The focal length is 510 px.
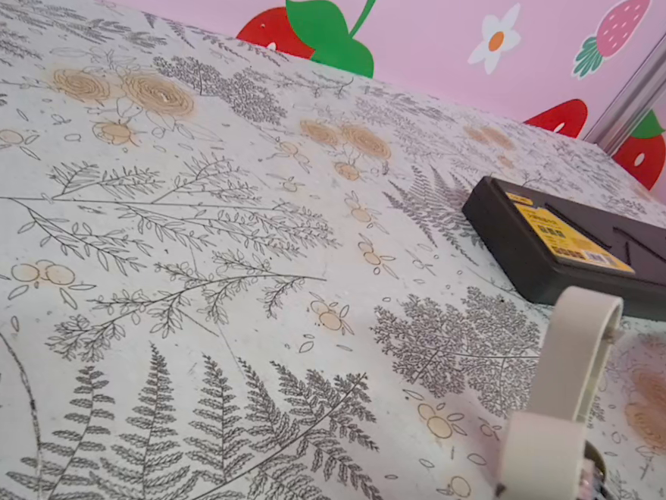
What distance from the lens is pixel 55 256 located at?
0.573 feet

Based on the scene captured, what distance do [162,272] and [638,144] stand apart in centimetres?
75.9

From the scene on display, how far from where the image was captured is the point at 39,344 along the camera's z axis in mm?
145

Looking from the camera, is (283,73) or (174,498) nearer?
(174,498)

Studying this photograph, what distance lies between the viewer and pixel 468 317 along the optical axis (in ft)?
0.88

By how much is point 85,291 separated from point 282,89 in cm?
24.7

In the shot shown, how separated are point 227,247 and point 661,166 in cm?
71.2

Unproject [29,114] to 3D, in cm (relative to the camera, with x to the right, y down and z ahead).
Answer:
(-13.6, -5.4, 23.0)

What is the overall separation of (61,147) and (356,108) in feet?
0.81

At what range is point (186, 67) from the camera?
339 millimetres

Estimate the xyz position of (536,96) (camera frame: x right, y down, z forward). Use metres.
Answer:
(0.246, -0.166, 0.689)

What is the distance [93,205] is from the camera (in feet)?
0.67

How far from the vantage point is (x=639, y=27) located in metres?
0.70

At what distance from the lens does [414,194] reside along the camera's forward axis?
0.35 m

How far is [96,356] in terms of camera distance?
0.496 feet

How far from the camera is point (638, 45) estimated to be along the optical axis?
71.8 centimetres

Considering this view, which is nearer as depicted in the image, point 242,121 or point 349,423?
point 349,423

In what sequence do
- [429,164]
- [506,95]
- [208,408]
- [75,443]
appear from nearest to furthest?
1. [75,443]
2. [208,408]
3. [429,164]
4. [506,95]

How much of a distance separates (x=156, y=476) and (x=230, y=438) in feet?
0.09

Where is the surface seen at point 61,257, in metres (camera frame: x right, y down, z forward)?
(-0.097, 0.003, 0.176)

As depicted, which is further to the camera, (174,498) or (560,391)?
(560,391)

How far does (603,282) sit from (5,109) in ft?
1.08

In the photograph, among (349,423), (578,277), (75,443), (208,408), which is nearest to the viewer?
(75,443)
